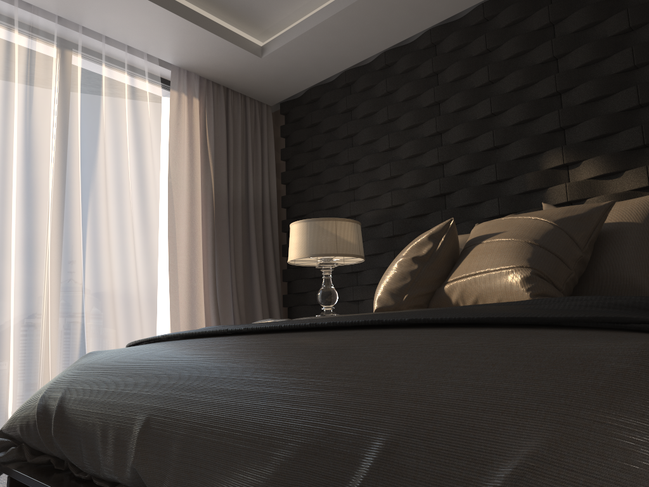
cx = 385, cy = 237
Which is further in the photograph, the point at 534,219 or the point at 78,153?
the point at 78,153

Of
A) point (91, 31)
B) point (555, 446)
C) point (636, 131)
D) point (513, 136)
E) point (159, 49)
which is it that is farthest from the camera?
point (159, 49)

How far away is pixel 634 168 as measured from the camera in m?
2.65

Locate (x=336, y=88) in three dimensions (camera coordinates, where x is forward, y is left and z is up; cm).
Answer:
(422, 37, 113)

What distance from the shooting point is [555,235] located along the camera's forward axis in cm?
192

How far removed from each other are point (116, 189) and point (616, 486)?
3591mm

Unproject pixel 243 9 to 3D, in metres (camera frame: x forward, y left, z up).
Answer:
(3.63, 0.93, 1.48)

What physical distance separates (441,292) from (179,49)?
273 centimetres

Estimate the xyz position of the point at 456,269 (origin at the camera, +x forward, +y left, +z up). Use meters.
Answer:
(2.06, -0.26, -0.12)

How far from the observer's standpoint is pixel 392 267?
2.18m

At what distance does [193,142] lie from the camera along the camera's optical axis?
13.1 ft

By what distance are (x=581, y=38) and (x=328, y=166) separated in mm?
2009

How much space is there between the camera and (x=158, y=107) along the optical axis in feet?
12.6

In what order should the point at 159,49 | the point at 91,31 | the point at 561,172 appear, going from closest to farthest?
the point at 561,172
the point at 91,31
the point at 159,49

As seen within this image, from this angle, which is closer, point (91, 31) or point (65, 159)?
point (65, 159)

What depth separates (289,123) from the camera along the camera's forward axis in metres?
4.57

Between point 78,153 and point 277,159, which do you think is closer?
point 78,153

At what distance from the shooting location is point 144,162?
12.1 ft

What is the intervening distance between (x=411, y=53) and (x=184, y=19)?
1433 millimetres

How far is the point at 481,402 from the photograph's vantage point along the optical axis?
67 cm

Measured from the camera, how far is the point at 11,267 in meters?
2.90

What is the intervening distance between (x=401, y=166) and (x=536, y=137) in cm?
98

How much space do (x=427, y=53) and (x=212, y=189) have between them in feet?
5.84
